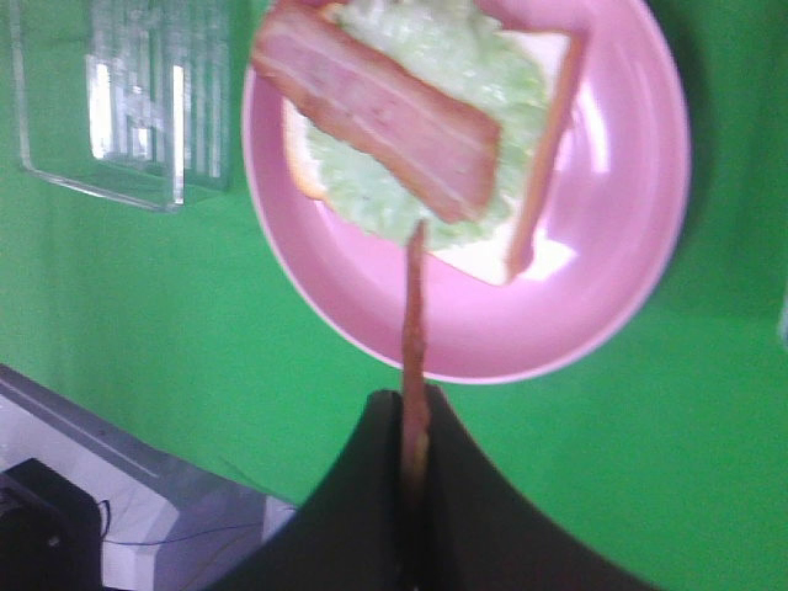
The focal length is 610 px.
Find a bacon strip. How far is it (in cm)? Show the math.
Position in the image: (436, 142)
Edge pixels: (352, 144), (405, 72)
Span in pixels = √((405 - 352)² + (144 - 72)²) = 89 px
Actual span ≈ 4.0 cm
Depth = focal length × actual span / span in pixels = 610 × 4.0 / 89 = 27.4 cm
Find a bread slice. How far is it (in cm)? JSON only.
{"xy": [496, 259], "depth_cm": 27.0}
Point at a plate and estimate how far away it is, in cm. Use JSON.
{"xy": [608, 228], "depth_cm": 26.7}
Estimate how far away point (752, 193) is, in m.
0.244
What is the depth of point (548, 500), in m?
0.316
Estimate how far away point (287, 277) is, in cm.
36.3
